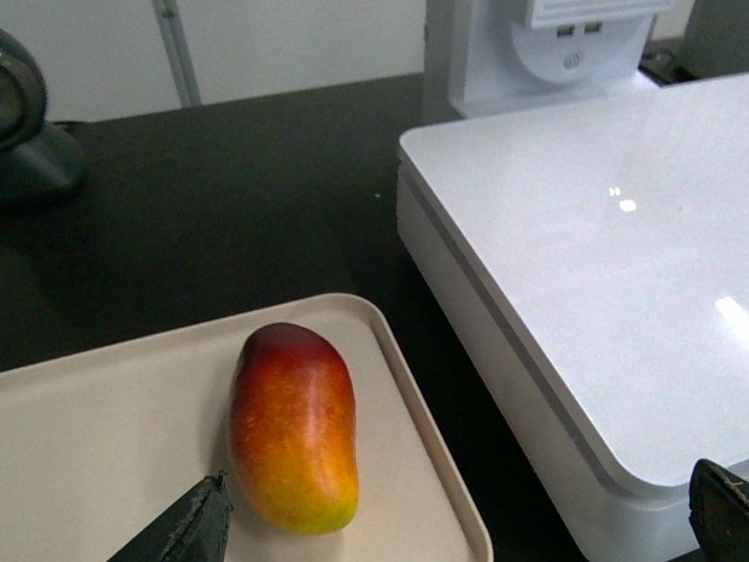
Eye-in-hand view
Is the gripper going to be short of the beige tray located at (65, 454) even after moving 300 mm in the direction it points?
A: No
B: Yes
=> A
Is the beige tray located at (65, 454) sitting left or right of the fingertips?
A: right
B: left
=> B
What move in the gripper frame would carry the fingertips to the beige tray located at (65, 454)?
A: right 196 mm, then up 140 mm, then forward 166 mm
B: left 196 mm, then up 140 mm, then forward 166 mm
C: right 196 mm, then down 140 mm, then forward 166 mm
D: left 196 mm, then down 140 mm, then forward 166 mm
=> D
